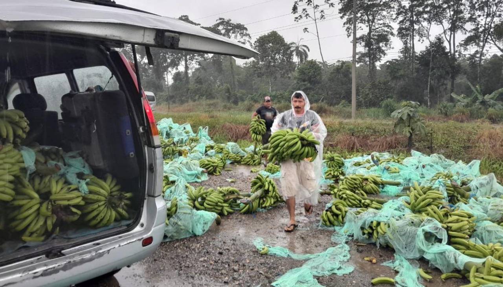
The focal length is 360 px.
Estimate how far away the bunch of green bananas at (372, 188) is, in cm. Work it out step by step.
Edges: (362, 186), (380, 191)
Real span ≈ 29.9 cm
Span in the image = √((380 - 362)² + (191 - 186)²) = 19 px
Depth = focal length · real span / span in the image = 360 · 29.9 / 19 = 566.5 cm
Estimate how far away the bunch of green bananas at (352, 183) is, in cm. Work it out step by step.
Edges: (338, 182), (362, 182)
Real span ≈ 38.5 cm
Span in the image = 362 - 338 = 24 px
Depth = focal length · real span / span in the image = 360 · 38.5 / 24 = 577.5 cm
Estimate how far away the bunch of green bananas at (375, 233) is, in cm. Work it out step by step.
Edges: (361, 232), (389, 232)
Real span ≈ 32.9 cm
Span in the image = 389 - 361 = 28 px
Depth = focal length · real span / span in the image = 360 · 32.9 / 28 = 423.0 cm
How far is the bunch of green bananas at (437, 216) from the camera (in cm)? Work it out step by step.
Edges: (422, 212), (447, 227)
Real span ≈ 33.3 cm
Span in the image = √((447 - 422)² + (227 - 212)²) = 29 px
Depth = focal length · real span / span in the image = 360 · 33.3 / 29 = 413.4 cm
